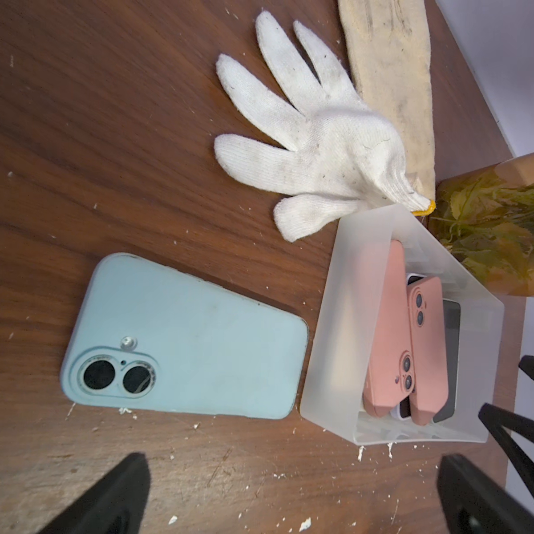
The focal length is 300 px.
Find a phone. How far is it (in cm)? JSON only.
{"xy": [178, 345], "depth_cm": 18.0}
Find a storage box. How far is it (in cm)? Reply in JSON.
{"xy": [332, 406], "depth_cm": 22.9}
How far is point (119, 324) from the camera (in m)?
0.159
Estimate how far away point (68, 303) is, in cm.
15.2
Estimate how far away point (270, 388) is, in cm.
22.4
